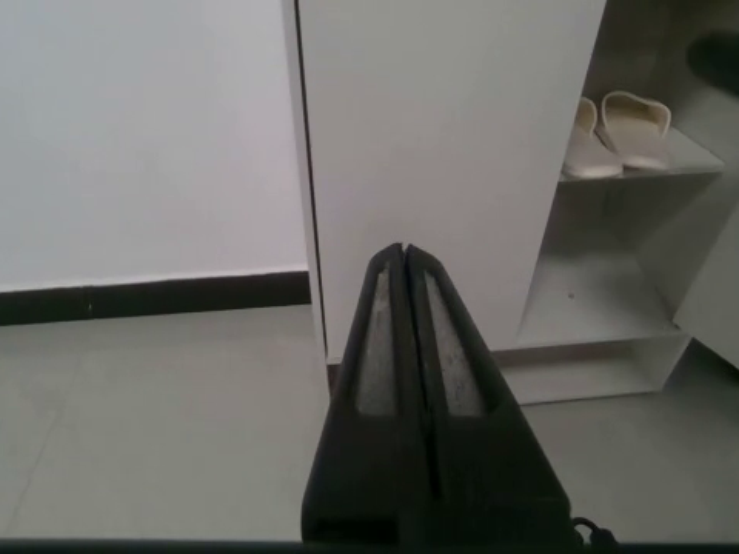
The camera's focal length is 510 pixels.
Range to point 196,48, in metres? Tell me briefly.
0.614 meters or so.

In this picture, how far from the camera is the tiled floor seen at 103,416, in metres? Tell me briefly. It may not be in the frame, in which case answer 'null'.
0.719 meters, roughly.

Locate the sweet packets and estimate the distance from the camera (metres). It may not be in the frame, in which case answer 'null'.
null

